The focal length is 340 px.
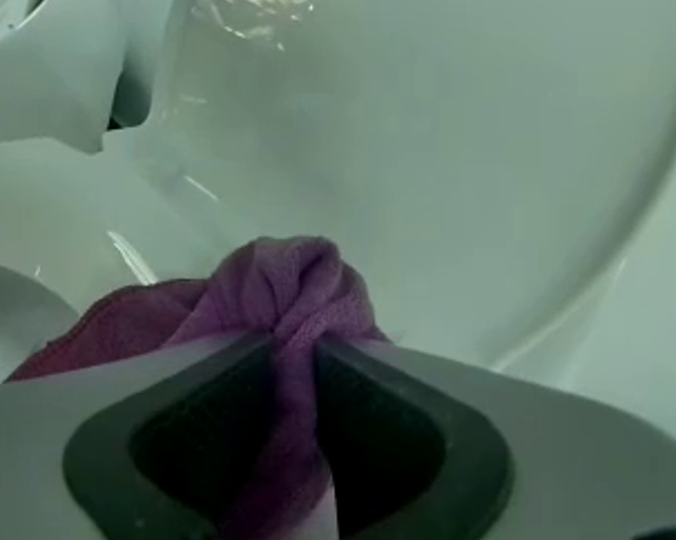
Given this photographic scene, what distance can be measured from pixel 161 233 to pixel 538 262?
21.4cm

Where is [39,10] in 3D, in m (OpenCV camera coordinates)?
(-0.513, -0.409, 0.325)

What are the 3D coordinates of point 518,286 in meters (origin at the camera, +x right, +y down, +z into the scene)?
(0.082, 0.011, 0.152)

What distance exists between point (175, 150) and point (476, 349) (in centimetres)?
26.0

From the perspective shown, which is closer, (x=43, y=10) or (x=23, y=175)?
(x=23, y=175)

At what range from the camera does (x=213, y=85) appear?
222 millimetres

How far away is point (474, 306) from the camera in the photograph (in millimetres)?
166

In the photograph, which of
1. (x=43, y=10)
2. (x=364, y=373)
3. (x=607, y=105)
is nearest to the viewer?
(x=364, y=373)

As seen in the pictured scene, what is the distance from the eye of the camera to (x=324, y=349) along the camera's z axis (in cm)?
10.7

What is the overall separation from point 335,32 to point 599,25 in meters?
0.14

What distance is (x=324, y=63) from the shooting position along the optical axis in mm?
175

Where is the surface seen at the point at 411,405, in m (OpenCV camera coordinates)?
(0.016, 0.030, 0.077)

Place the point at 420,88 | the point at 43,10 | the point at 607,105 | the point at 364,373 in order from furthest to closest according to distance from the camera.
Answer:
1. the point at 43,10
2. the point at 420,88
3. the point at 607,105
4. the point at 364,373

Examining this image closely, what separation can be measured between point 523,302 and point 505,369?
0.111 ft

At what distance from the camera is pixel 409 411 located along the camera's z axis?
78 millimetres

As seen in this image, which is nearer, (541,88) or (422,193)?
(541,88)

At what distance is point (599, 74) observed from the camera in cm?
11.1

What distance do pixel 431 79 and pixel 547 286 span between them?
0.11m

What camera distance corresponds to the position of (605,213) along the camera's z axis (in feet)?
0.40

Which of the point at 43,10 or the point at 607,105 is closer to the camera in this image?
the point at 607,105

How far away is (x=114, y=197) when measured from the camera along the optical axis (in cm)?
20.0

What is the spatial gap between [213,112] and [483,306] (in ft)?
0.74

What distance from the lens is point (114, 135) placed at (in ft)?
0.75
